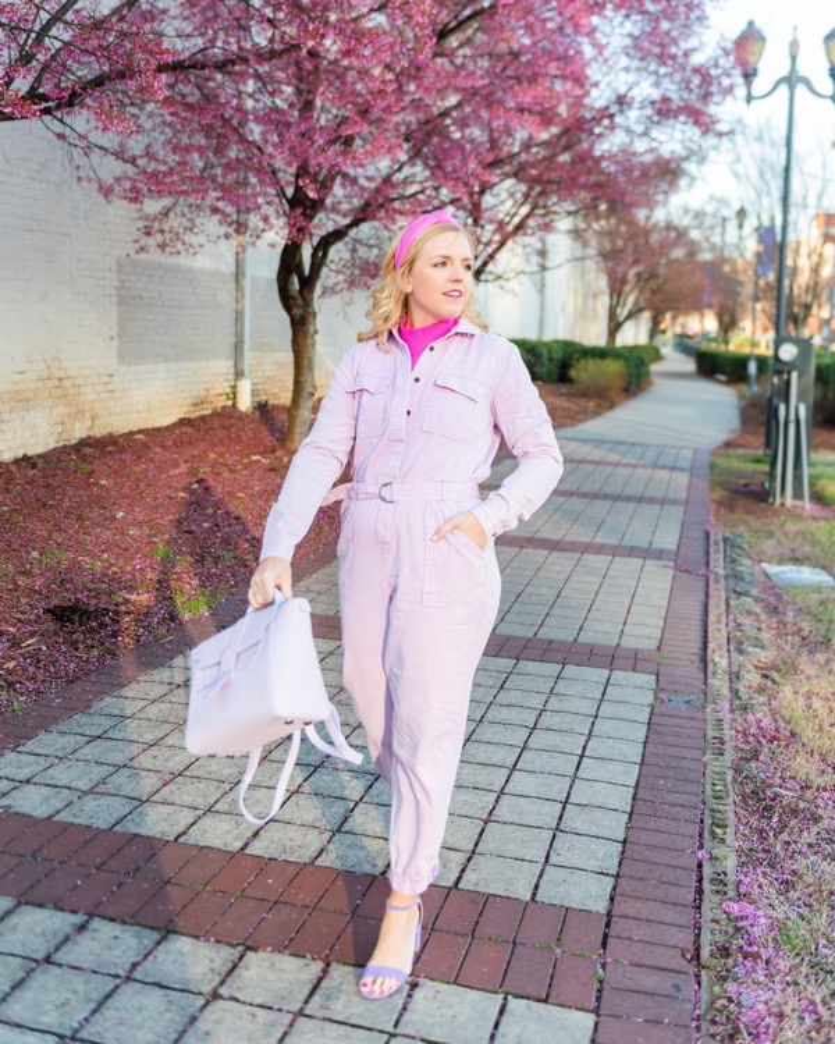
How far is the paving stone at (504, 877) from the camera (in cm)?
361.1
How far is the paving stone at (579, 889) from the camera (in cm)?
354.9
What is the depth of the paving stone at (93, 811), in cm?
397.9
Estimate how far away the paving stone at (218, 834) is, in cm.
384.4
